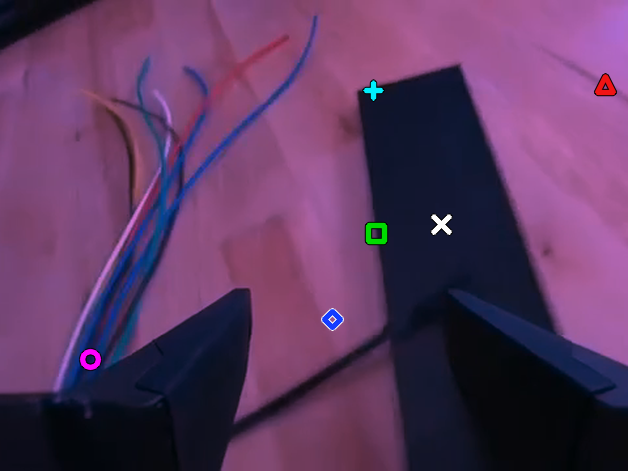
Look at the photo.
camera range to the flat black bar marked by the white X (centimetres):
16
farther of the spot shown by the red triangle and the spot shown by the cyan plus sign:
spot shown by the cyan plus sign
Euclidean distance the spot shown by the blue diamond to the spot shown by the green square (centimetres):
4
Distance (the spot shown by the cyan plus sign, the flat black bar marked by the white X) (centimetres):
9
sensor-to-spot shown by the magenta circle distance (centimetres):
18
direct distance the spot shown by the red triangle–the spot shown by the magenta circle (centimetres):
25
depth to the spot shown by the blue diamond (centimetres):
15
